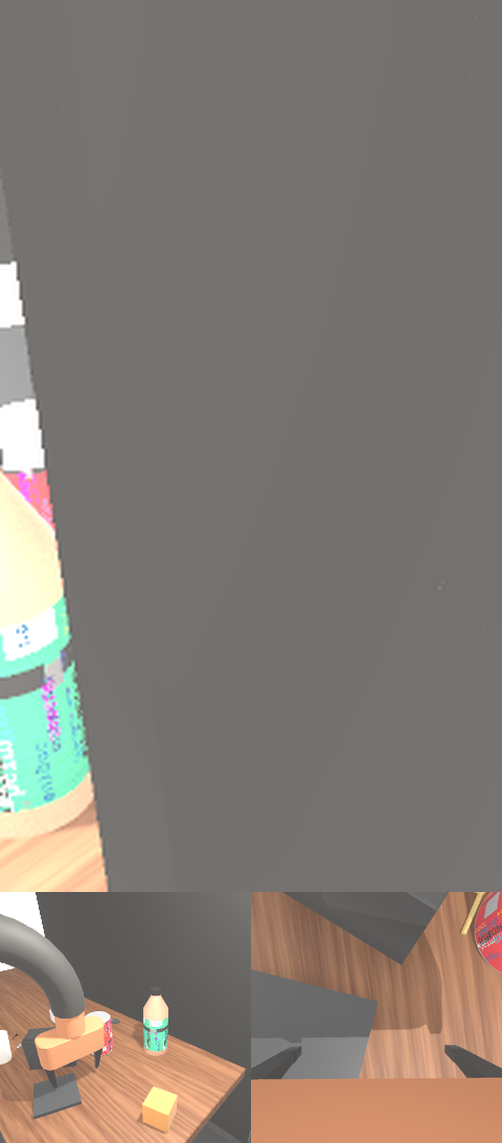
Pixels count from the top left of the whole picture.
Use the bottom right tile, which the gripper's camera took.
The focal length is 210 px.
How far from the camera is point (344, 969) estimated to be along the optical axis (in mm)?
163

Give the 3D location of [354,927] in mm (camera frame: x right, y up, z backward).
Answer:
(-15, 61, -141)

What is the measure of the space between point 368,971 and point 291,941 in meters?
0.065

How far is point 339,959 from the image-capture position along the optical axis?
0.532 ft

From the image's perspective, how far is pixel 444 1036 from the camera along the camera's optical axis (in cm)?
16.6

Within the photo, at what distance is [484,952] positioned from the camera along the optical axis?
6.12 inches

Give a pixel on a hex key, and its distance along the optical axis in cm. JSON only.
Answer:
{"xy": [472, 912], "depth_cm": 16.0}

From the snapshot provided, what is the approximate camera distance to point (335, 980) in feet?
0.534

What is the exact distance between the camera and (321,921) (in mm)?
161

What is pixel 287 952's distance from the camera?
0.528 ft

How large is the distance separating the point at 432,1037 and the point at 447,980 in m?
0.046

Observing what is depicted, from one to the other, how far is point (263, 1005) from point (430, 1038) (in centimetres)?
13.1

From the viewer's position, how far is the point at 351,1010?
6.11 inches

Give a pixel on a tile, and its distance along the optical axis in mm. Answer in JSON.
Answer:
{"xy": [303, 1023], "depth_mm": 155}

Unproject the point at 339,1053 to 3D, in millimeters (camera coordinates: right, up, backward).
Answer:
(-28, -27, -156)

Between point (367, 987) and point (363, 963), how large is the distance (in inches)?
0.75
